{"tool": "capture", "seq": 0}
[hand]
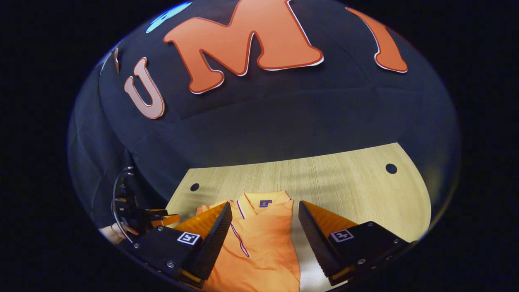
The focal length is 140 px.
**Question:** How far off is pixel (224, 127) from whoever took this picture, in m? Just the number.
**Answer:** 0.425

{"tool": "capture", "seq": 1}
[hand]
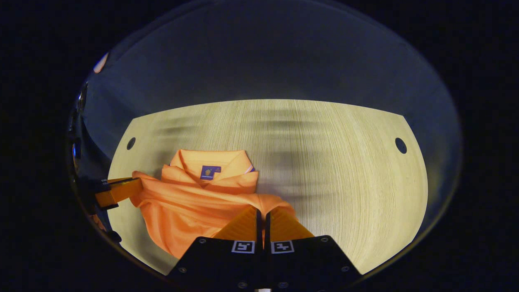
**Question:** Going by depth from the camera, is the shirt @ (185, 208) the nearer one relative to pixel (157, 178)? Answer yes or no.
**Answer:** Yes.

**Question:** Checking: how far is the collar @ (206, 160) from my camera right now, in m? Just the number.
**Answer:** 0.255

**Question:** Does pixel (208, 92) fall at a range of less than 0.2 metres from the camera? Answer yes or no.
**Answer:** No.

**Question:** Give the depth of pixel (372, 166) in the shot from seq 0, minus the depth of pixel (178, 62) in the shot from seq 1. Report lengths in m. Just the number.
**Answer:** 0.154

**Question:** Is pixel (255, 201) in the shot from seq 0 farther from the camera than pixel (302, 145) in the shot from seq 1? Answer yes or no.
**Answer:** Yes.

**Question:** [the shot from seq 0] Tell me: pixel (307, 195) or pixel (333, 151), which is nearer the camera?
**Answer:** pixel (307, 195)

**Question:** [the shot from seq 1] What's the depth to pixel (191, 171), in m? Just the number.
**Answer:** 0.244

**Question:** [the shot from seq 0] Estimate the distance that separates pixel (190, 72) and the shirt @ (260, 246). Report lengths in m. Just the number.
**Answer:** 0.556

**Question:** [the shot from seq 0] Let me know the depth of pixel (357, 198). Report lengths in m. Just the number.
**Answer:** 0.276

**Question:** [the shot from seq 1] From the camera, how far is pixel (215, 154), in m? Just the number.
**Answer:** 0.260

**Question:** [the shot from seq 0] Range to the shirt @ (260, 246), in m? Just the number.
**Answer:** 0.253

